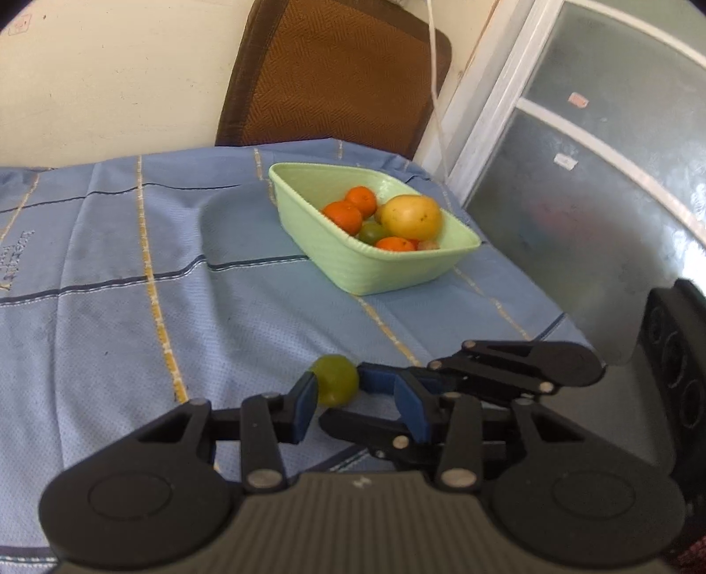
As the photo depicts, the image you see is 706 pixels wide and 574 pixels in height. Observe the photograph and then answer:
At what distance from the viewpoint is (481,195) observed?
595 mm

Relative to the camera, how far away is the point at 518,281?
0.414 m

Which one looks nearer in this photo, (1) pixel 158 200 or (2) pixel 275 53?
(1) pixel 158 200

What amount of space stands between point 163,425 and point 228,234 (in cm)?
21.9

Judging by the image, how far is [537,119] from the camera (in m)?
0.456

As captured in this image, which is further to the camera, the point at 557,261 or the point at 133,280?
the point at 557,261

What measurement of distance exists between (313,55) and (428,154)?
0.347 metres

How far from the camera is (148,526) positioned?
1.55 inches

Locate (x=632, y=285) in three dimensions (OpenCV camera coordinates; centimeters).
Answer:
(43.3, -2.9, 39.0)

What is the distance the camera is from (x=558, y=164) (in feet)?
1.482

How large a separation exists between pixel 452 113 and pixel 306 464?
26.06 inches

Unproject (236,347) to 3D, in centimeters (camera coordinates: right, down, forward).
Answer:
(-7.1, 2.5, 17.7)

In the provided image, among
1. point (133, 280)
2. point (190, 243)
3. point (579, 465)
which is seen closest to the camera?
point (579, 465)

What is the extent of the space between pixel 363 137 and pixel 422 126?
5.44 inches

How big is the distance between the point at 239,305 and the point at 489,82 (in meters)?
0.630

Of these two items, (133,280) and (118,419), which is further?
(133,280)

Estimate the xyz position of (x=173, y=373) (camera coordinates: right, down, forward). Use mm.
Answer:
(-102, 38, 154)

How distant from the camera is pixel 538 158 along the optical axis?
478 mm

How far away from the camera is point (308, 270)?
266 millimetres

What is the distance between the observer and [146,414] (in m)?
0.131

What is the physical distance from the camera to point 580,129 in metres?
0.398

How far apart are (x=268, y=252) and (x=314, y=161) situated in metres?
0.221

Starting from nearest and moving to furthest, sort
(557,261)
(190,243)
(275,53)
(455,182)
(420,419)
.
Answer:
(420,419)
(190,243)
(275,53)
(557,261)
(455,182)
